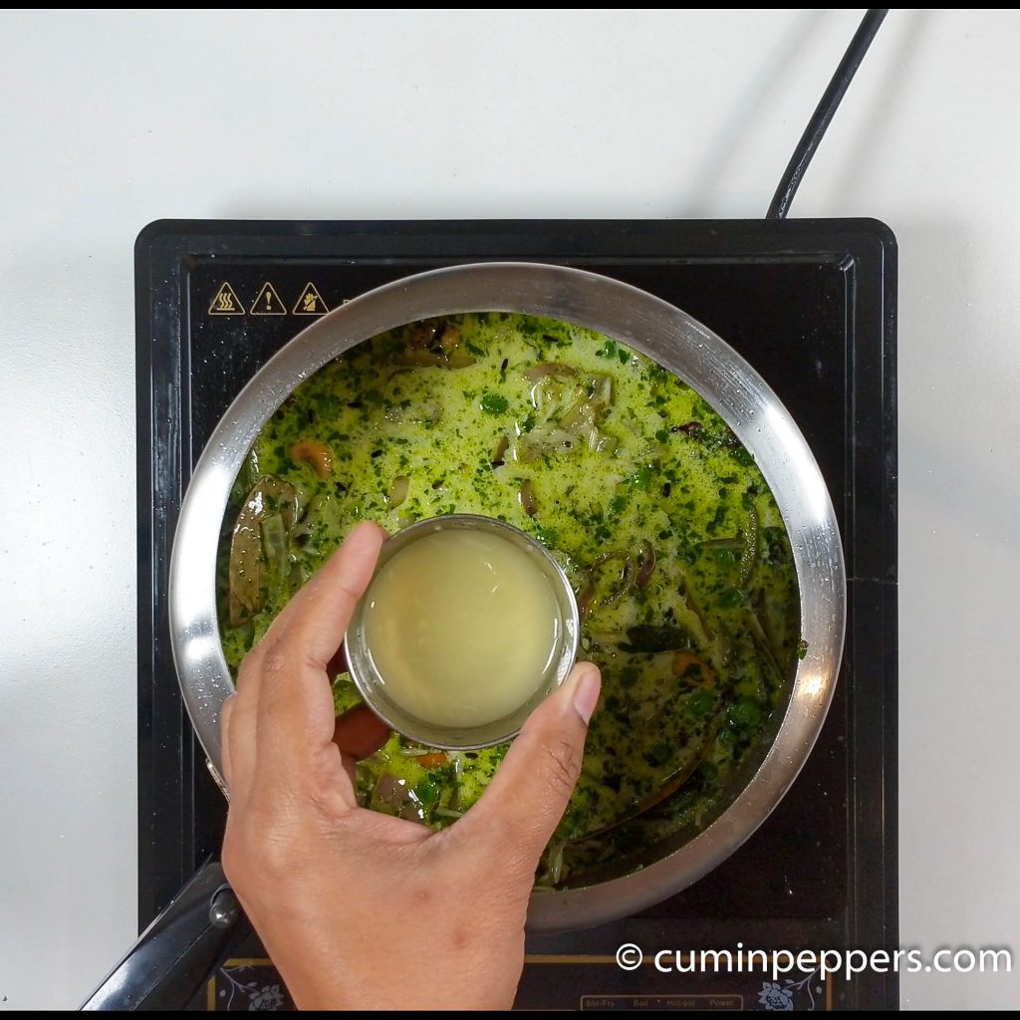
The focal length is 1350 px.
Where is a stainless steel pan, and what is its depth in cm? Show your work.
Position in the image: (664, 349)
Opposite edges: (251, 384), (838, 670)
Span in pixels = √((838 − 251)² + (670 − 384)²) = 653 px
True span ≈ 22.6 cm
Distance = focal length × true span / span in pixels = 1350 × 22.6 / 653 = 46.7 cm
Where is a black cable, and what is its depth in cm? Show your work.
Position in the image: (824, 114)
Opposite edges: (771, 217), (880, 7)
Span in pixels = √((880 − 771)² + (217 − 7)²) = 237 px
True span ≈ 9.3 cm
Distance = focal length × true span / span in pixels = 1350 × 9.3 / 237 = 53.0 cm
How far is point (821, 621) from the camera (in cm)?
46.8
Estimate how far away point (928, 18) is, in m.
0.549
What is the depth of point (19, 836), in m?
0.561
